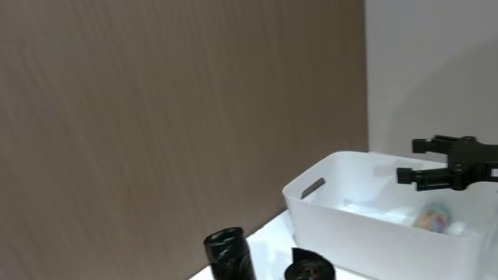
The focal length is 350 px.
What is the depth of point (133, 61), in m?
0.45
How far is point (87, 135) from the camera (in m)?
0.42
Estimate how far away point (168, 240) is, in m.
0.54
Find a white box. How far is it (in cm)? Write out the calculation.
Location: (353, 218)
Endpoints: (291, 183), (486, 246)
Span in the image = √((486 - 291)² + (246 - 183)²) = 205 px
Actual span ≈ 29.8 cm
Depth = focal length · actual span / span in the image = 350 · 29.8 / 205 = 50.9 cm
